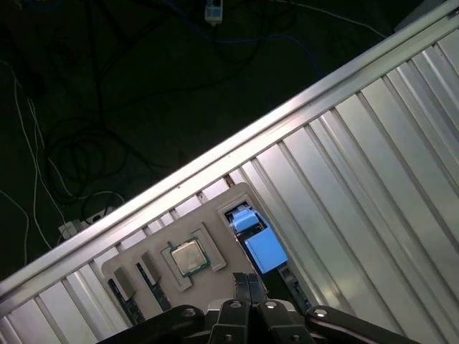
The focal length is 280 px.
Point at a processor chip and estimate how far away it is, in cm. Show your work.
Pixel: (188, 256)
Opposite edges: (182, 244), (196, 270)
Size in the image = √((196 − 182)² + (270 − 244)²) = 30 px
Actual size ≈ 3.5 cm
Distance = focal length × actual size / size in the image = 280 × 3.5 / 30 = 32.7 cm
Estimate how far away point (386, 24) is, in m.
1.218
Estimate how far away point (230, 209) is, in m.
0.317
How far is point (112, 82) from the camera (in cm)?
119.0
